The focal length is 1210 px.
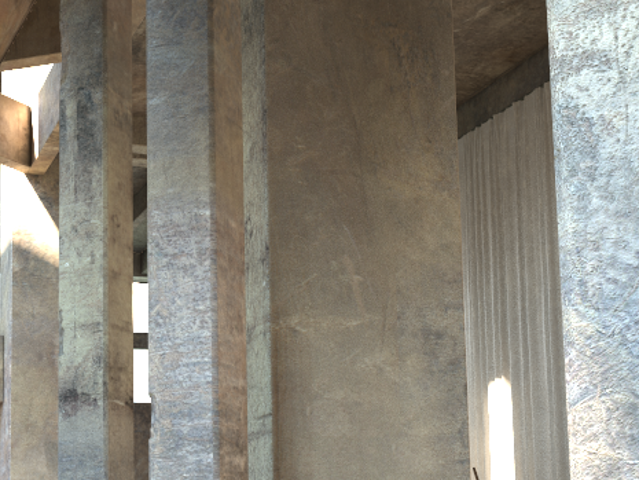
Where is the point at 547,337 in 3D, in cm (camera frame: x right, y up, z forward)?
(336, -146, 1821)

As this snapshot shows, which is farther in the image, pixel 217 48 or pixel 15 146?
pixel 15 146

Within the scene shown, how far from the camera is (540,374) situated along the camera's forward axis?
18.3 m

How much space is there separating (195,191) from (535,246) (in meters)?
14.2

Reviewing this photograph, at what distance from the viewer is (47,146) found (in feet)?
39.1

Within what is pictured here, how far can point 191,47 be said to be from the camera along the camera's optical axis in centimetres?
529

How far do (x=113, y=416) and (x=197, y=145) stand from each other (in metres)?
2.07

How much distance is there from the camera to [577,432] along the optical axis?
2.39 m

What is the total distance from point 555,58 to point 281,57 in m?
3.80

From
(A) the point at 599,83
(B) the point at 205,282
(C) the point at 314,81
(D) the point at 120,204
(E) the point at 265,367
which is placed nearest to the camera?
(A) the point at 599,83

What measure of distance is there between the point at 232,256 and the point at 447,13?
227 cm

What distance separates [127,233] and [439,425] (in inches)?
85.9

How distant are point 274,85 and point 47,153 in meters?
6.39

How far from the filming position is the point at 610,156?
2494 millimetres

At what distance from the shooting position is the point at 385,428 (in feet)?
19.7

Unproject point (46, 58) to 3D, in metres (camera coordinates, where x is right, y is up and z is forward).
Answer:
(-2.23, 1.47, 9.95)

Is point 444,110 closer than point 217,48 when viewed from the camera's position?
No

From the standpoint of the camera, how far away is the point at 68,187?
6.97 m

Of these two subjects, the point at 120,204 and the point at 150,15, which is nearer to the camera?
the point at 150,15

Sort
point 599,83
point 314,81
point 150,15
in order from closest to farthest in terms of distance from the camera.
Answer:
point 599,83 → point 150,15 → point 314,81

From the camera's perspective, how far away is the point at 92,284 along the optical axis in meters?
6.76

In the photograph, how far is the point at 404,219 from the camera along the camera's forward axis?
634 centimetres

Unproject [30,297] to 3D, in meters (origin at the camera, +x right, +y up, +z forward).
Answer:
(-2.99, -0.58, 12.36)
